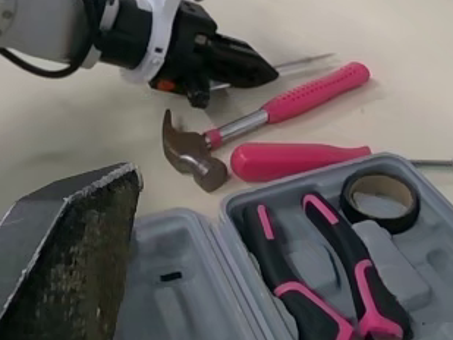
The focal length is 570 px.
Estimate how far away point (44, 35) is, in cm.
35.6
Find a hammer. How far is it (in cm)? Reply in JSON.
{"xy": [188, 150], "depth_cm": 36.0}
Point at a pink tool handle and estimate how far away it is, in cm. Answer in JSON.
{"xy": [308, 95], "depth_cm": 41.0}
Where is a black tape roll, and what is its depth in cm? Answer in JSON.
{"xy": [367, 183], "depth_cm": 32.7}
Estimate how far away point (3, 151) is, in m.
0.37
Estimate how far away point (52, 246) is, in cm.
6.6
